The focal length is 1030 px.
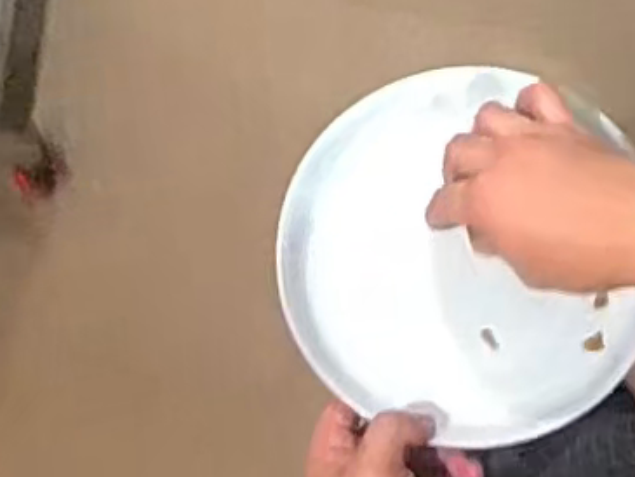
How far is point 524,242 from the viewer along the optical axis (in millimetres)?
508

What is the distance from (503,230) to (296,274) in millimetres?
144

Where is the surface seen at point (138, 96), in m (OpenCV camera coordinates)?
(-0.258, -0.212, 1.594)

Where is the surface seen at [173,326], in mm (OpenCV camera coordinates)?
(-216, 136, 1654)

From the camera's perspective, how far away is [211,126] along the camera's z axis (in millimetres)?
1608

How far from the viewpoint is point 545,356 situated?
0.588m

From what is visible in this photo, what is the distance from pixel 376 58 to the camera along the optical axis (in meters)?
1.569

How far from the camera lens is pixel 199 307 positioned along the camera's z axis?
1651 mm

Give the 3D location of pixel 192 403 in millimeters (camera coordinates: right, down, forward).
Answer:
(-189, 258, 1668)

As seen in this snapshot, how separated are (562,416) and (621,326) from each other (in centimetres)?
6.4

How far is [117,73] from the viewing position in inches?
62.58

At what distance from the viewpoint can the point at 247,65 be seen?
1.601m

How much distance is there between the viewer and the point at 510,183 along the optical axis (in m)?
0.514

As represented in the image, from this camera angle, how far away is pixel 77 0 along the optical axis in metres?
1.576
